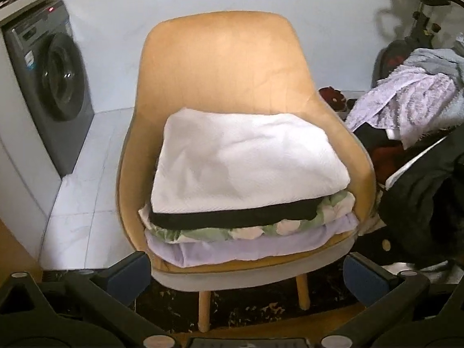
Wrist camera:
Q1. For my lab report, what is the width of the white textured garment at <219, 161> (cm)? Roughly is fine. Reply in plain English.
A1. The breadth of the white textured garment at <219, 161> is about 35 cm.

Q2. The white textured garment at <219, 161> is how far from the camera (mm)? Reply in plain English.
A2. The camera is separated from the white textured garment at <219, 161> by 584 mm.

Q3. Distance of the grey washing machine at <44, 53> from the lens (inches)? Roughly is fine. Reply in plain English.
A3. The grey washing machine at <44, 53> sits 44 in from the camera.

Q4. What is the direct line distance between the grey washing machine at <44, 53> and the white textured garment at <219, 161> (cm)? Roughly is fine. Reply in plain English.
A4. The direct distance between the grey washing machine at <44, 53> and the white textured garment at <219, 161> works out to 121 cm.

